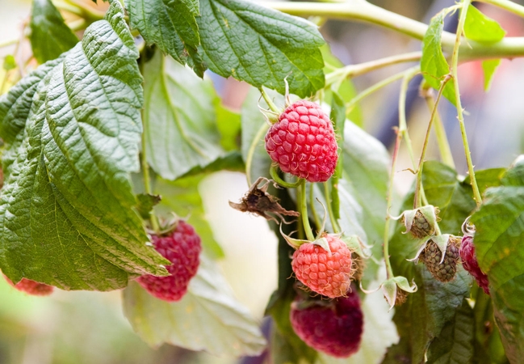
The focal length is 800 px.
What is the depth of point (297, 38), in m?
0.234
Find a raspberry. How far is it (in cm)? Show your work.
Pixel: (303, 142)
Endpoints: (289, 106), (320, 181)
Apparent size = √((320 − 289)² + (181 − 106)²) = 81 px
Real size ≈ 2.2 cm
Distance = focal length × real size ÷ apparent size = 800 × 2.2 ÷ 81 = 21.7 cm
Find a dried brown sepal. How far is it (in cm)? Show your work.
Pixel: (262, 203)
Endpoints: (229, 201), (299, 215)
Apparent size = √((299 − 229)² + (215 − 201)²) = 71 px
Real size ≈ 2.1 cm
Distance = focal length × real size ÷ apparent size = 800 × 2.1 ÷ 71 = 23.7 cm
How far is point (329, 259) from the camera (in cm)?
21.7
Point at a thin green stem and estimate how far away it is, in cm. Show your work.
Pixel: (389, 205)
Endpoints: (387, 278), (397, 129)
Apparent size = √((397 − 387)² + (278 − 129)²) = 149 px
Real size ≈ 4.2 cm
Distance = focal length × real size ÷ apparent size = 800 × 4.2 ÷ 149 = 22.6 cm
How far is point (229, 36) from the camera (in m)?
0.235
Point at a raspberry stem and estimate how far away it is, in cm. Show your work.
Pixel: (425, 142)
Endpoints: (414, 207), (448, 74)
Apparent size = √((448 − 414)² + (207 − 74)²) = 137 px
Real size ≈ 3.8 cm
Distance = focal length × real size ÷ apparent size = 800 × 3.8 ÷ 137 = 22.2 cm
